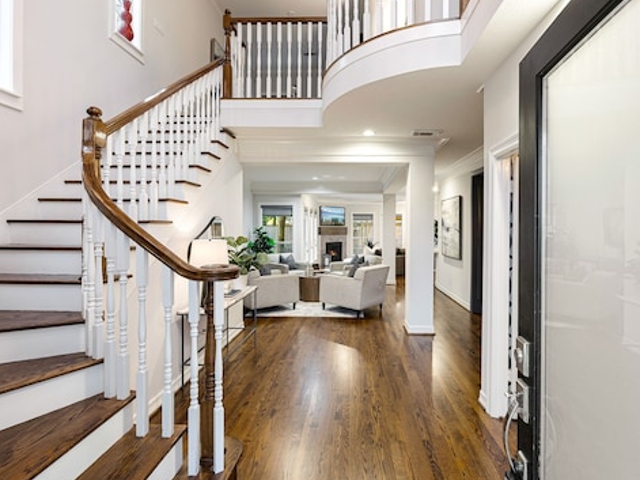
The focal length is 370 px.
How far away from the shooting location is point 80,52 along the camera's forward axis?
346 cm

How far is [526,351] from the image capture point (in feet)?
3.40

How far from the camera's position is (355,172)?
21.8 feet

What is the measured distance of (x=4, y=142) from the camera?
9.21ft

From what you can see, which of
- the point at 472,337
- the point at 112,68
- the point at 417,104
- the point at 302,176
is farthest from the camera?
the point at 302,176

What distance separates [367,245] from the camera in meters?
11.7

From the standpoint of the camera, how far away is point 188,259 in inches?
133

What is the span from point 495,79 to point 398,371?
8.63ft

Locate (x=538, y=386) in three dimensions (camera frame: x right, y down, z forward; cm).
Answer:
(61, 41, 100)

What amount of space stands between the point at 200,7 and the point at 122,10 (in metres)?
2.19

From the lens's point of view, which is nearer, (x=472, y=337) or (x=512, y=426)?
(x=512, y=426)

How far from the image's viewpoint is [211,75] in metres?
3.94

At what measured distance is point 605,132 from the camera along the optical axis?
0.80 metres

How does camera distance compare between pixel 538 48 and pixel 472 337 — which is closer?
pixel 538 48

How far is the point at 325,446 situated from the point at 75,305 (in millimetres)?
1677

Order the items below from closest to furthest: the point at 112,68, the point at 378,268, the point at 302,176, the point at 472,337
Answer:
the point at 112,68, the point at 472,337, the point at 378,268, the point at 302,176

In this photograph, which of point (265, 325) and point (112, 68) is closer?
point (112, 68)

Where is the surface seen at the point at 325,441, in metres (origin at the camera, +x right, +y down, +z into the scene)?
(0.04, 1.28, 2.42)

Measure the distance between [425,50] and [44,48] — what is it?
9.86ft

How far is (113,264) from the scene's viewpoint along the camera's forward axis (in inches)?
72.3

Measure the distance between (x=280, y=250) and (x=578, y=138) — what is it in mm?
9738

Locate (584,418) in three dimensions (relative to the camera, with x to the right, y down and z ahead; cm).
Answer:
(64, 43, 86)

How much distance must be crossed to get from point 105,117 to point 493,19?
3.61 meters
